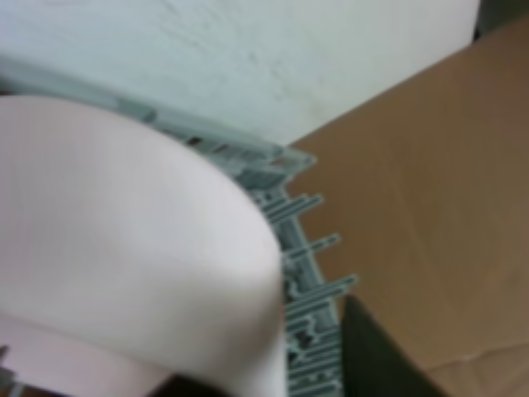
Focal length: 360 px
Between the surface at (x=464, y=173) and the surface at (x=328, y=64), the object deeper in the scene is the surface at (x=464, y=173).
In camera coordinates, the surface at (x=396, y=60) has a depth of 17.7 inches.
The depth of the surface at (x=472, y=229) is 18.9 inches.
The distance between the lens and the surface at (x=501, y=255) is 18.3 inches.
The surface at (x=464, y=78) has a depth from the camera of 19.0 inches.
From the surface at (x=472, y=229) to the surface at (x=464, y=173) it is 3.1 inches.
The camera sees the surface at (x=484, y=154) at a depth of 18.6 inches.
